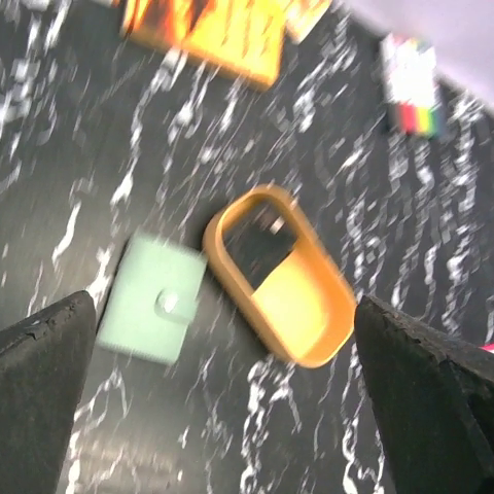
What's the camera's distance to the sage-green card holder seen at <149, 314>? Approximately 16.0 in
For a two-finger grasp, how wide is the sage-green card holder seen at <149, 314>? Approximately 3.2 in
